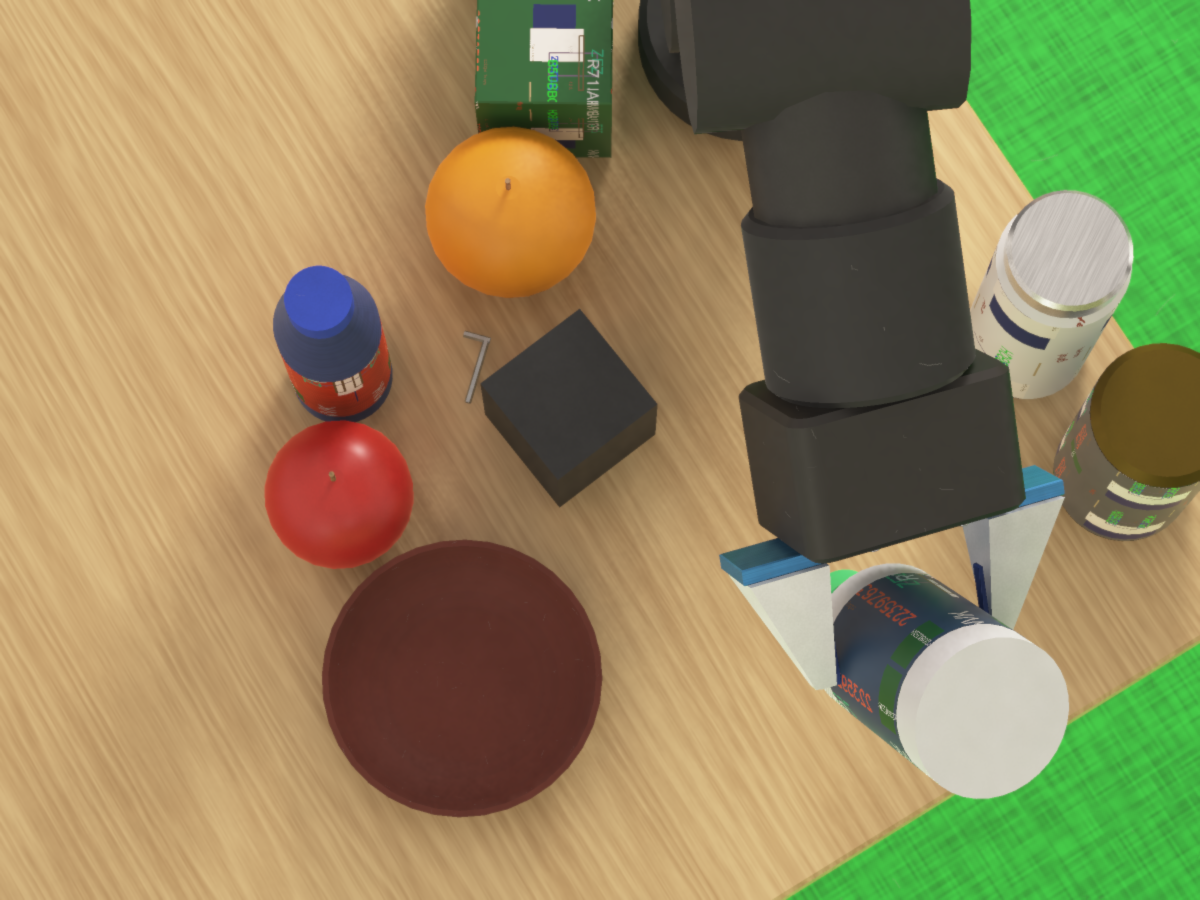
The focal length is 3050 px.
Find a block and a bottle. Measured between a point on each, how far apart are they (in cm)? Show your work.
Block: pixel (569, 407), depth ≈ 140.9 cm
Bottle: pixel (945, 681), depth ≈ 102.0 cm
Gap across the image ≈ 16.2 cm
Depth gap = 140.9 - 102.0 = 38.9 cm
Total distance = sqrt(gap across the image^2 + depth gap^2) = sqrt(16.2^2 + 38.9^2) = 42.1 cm
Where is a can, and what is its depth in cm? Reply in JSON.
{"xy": [1135, 445], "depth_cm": 134.0}
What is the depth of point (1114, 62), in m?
2.324
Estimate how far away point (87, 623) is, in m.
1.445
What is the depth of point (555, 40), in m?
1.432
